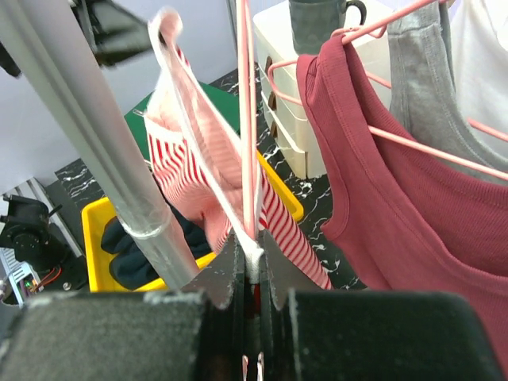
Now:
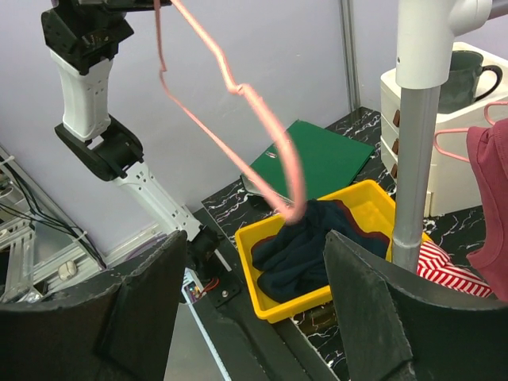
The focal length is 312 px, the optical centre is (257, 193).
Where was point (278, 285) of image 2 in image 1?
[127, 270]
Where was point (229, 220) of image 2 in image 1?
[87, 193]
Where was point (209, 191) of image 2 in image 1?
[65, 160]
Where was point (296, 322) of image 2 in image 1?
hidden
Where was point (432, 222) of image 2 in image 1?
[309, 185]
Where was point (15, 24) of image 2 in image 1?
out of view
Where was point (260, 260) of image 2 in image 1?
[110, 242]
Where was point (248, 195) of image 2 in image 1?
hidden
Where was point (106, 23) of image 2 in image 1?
out of view
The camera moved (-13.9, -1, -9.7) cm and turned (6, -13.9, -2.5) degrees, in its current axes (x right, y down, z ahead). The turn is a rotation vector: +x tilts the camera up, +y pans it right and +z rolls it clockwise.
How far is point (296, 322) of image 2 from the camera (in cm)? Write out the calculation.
Same point in image 1: hidden, so can't triangulate
Estimated depth: about 62.2 cm
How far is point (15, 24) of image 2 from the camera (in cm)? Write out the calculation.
Same point in image 1: out of view, so can't triangulate
Estimated depth: about 61.0 cm
